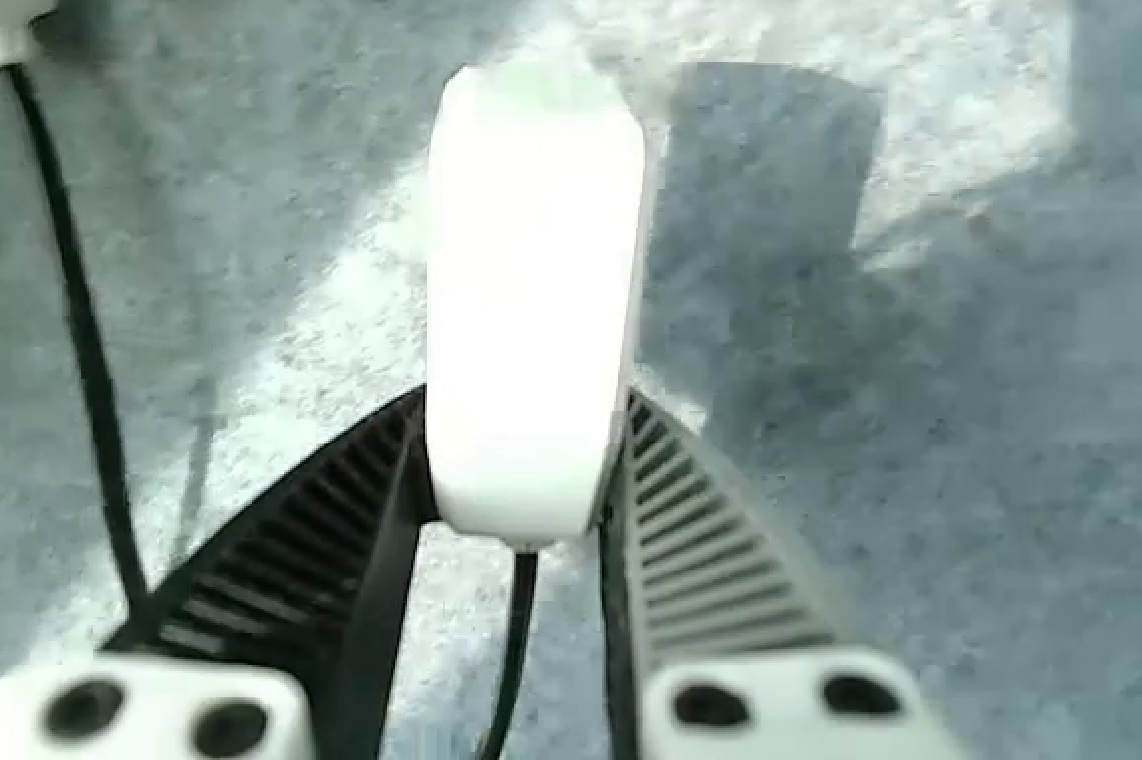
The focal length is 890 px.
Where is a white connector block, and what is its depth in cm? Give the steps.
Location: (539, 179)
Endpoints: (427, 303), (637, 306)
Apparent span = √((637 - 427)² + (306 - 303)²) = 210 px
Actual span ≈ 2.5 cm
Depth = focal length · actual span / apparent span = 890 · 2.5 / 210 = 10.6 cm
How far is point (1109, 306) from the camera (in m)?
0.164
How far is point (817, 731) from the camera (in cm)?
6.9
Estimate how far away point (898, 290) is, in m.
0.166
